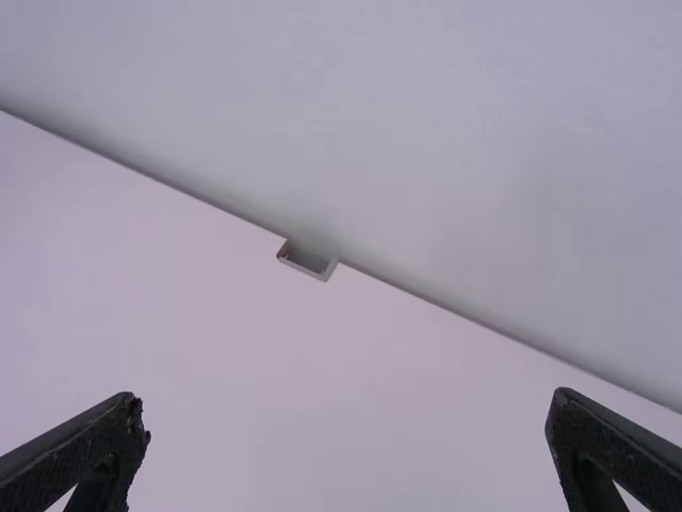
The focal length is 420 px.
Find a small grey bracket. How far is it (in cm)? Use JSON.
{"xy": [313, 266], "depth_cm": 48.8}
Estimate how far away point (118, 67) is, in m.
0.431
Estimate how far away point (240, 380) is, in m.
0.384
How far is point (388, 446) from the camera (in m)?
0.366
